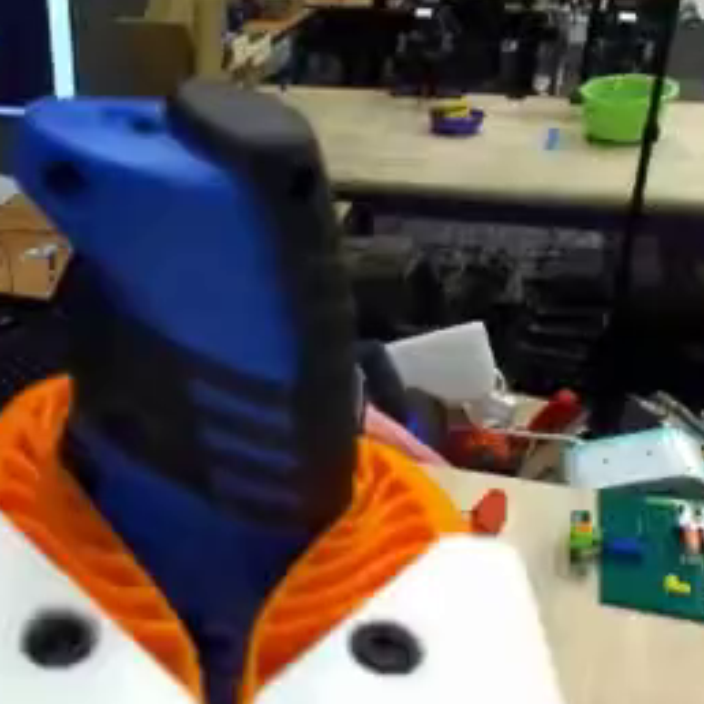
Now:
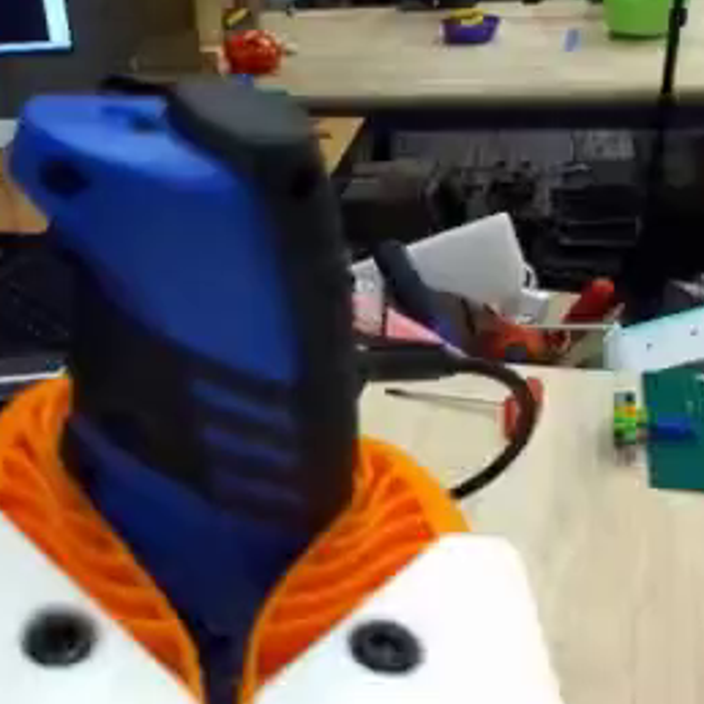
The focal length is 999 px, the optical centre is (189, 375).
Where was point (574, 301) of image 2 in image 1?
[540, 408]
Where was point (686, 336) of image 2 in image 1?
[641, 456]
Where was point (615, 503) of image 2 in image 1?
[566, 617]
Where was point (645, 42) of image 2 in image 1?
[620, 148]
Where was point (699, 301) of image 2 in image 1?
[655, 421]
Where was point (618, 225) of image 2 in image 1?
[585, 317]
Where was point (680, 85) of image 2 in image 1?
[650, 196]
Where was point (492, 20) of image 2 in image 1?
[477, 114]
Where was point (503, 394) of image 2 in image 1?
[470, 502]
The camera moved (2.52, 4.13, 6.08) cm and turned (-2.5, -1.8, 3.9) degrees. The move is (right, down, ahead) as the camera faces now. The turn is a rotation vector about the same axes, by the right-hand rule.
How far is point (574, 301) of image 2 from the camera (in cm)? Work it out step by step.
Same point in image 1: (540, 408)
Lens distortion: small
Corrected for the turn = (540, 408) rotated by (2.5, 1.8, -3.9) degrees = (576, 339)
Shift in y = 339 - 301 = 38 px
Pixels from centre = 339 - 375 = -36 px
Depth = (focal length × move down - pixels from centre × move ahead) / shift = (999 × 4.13 - (-36) × 6.08) / 38 = (4125.87 - (-218.88)) / 38 = 4344.75 / 38 = 114.3 cm
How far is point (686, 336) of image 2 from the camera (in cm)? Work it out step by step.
Same point in image 1: (641, 456)
Lens distortion: small
Corrected for the turn = (641, 456) rotated by (2.5, 1.8, -3.9) degrees = (681, 381)
Shift in y = 381 - 336 = 45 px
Pixels from centre = 381 - 375 = 6 px
Depth = (focal length × move down - pixels from centre × move ahead) / shift = (999 × 4.13 - 6 × 6.08) / 45 = (4125.87 - 36.48) / 45 = 4089.39 / 45 = 90.9 cm
